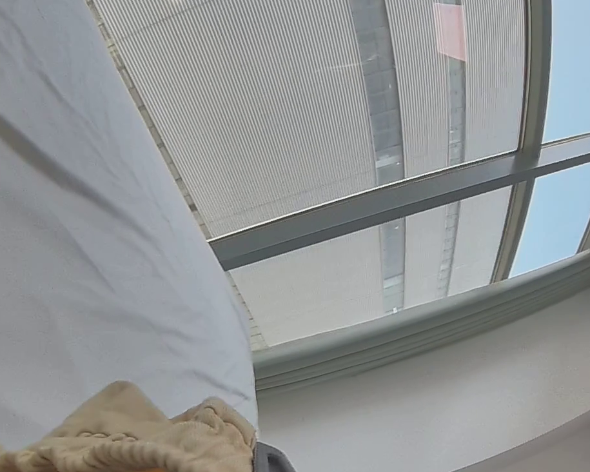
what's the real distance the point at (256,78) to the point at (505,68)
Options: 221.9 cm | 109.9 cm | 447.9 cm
109.9 cm
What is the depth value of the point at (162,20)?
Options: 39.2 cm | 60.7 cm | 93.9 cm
93.9 cm
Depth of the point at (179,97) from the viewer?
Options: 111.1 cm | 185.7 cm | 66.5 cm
111.1 cm
